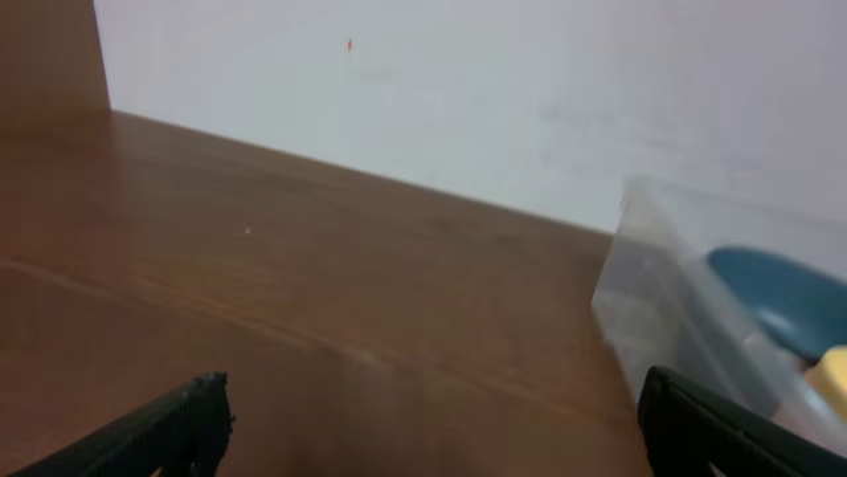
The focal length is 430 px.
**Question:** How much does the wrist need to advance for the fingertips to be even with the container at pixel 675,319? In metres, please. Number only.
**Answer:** 0.177

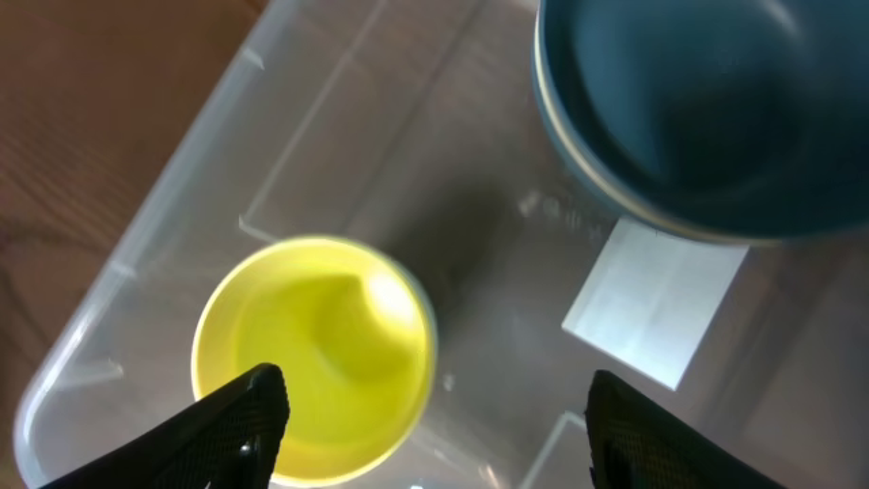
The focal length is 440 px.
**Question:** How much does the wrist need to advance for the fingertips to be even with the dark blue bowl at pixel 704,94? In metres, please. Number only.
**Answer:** 0.175

